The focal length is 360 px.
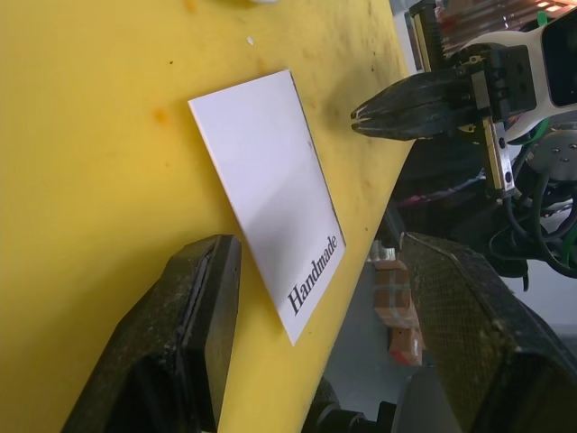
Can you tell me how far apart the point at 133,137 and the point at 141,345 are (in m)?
0.050

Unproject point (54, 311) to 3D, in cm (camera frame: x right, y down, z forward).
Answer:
(-4.6, 1.9, 6.9)

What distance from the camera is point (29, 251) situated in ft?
0.218

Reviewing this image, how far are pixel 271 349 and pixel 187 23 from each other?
0.102 meters

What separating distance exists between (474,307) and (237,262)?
5.1cm

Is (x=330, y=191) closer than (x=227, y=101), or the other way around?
(x=227, y=101)

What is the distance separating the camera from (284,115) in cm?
13.8

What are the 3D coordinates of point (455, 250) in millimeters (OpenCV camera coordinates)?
(37, 8, 80)

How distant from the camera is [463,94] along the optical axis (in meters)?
0.180

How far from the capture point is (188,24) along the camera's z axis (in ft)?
0.344

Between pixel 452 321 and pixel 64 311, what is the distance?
3.08 inches

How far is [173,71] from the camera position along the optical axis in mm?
97

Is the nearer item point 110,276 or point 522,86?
point 110,276

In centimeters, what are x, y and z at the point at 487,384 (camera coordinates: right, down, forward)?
(3.4, 2.9, 6.1)

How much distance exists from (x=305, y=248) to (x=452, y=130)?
113 mm

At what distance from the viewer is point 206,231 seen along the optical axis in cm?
9.7

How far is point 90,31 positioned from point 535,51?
20.0cm

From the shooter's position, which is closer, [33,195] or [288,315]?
[33,195]

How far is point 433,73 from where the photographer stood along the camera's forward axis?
0.581 feet

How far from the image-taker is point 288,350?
0.119 meters

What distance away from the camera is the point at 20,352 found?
64 millimetres

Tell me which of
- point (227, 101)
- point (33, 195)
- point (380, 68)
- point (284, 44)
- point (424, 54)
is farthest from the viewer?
point (380, 68)

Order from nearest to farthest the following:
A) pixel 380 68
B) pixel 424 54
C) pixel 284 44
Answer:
pixel 284 44
pixel 424 54
pixel 380 68
